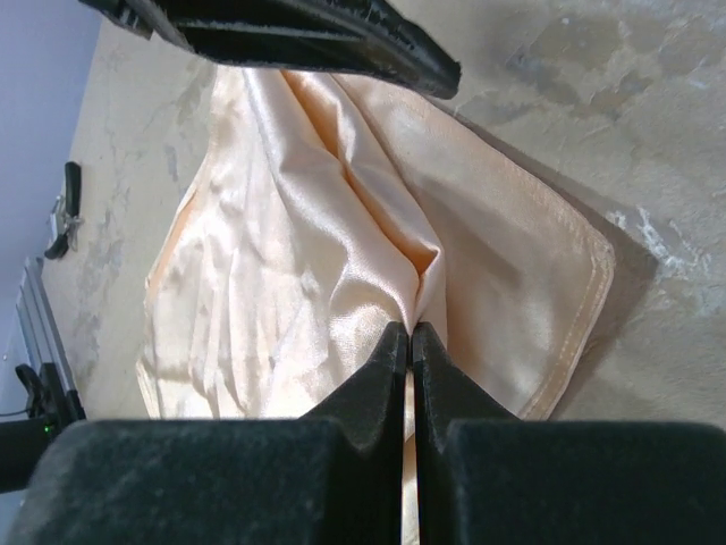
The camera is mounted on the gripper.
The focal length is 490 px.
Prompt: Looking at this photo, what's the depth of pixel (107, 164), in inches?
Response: 19.6 inches.

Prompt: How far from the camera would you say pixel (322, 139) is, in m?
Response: 0.221 metres.

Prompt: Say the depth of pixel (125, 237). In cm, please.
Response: 44.0 centimetres.

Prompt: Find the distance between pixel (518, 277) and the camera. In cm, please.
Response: 15.6 centimetres.

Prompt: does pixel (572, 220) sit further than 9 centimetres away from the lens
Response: Yes.

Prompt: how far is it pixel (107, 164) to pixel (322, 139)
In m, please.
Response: 0.360 metres.

